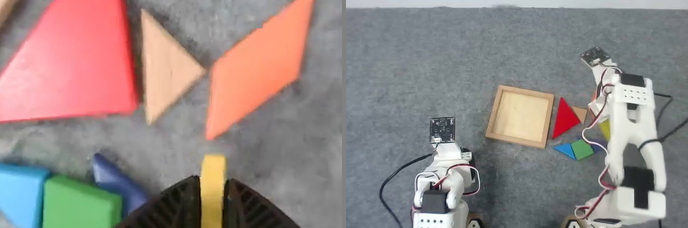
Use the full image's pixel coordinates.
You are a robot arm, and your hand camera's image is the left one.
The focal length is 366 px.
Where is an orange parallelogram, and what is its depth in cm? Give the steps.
Location: (260, 62)
Opposite edges: (242, 39), (280, 90)
Span in pixels = √((280 - 242)² + (90 - 39)²) = 64 px
True span ≈ 2.7 cm
Distance = focal length · true span / span in pixels = 366 · 2.7 / 64 = 15.4 cm
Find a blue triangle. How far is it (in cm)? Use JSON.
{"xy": [10, 188], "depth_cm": 16.0}
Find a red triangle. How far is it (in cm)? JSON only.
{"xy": [70, 68], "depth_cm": 14.6}
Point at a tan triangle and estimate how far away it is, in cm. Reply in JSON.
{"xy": [163, 62], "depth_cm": 14.9}
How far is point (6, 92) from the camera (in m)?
0.147
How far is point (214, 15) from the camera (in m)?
0.152
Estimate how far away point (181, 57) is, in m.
0.148
